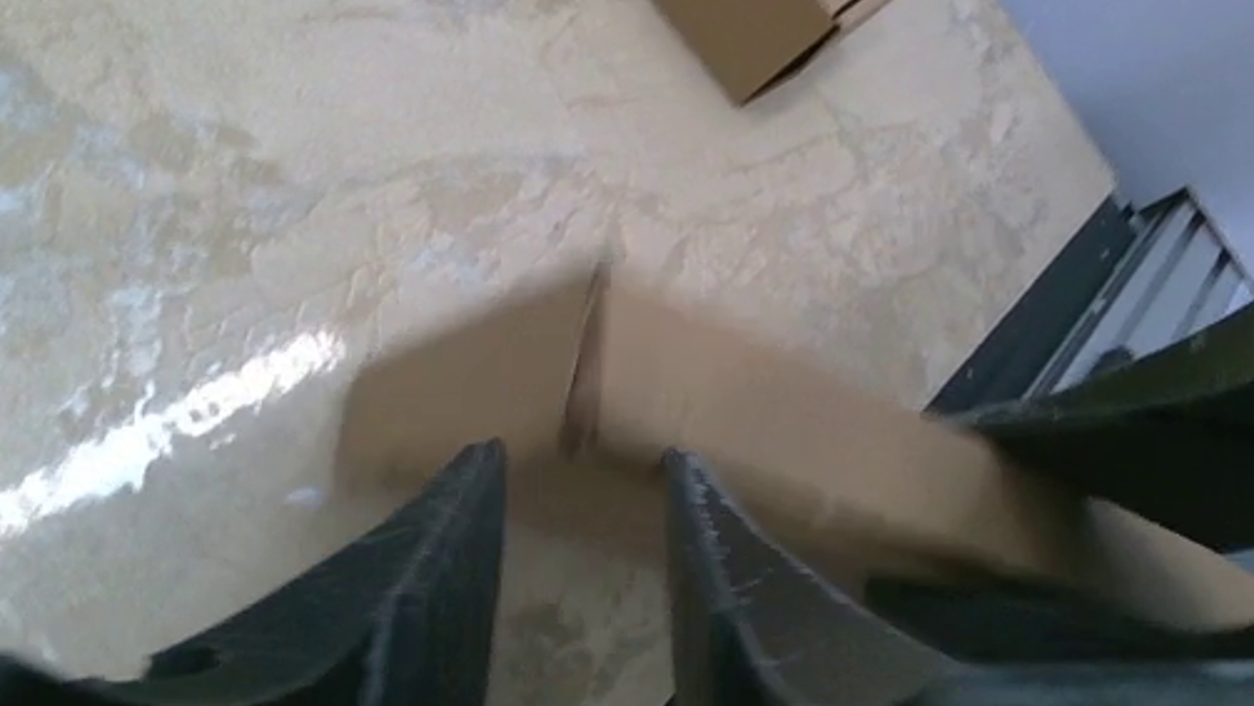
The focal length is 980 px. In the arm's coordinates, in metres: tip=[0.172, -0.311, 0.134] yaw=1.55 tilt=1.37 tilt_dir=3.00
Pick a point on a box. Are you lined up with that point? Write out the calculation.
Box: at (584, 365)
Spot straight below the gripper: (582, 473)
Offset right in the picture: about -0.003 m
Offset up in the picture: about 0.015 m
Picture right, in the arm's axes = (cos(yaw), sin(yaw)) = (cos(1.55), sin(1.55)) = (0.021, 1.000)
Picture up, in the arm's axes = (-sin(yaw), cos(yaw)) = (-1.000, 0.021)
Move = offset right * picture right + offset up * picture up = -0.003 * (0.021, 1.000) + 0.015 * (-1.000, 0.021) = (-0.015, -0.003) m
Goal = tip + move = (0.172, -0.311) + (-0.015, -0.003) = (0.157, -0.314) m
Distance to move = sqrt((-0.015)^2 + (-0.003)^2) = 0.015 m
Lined up (within 0.02 m)? 0.015 < 0.02, so yes
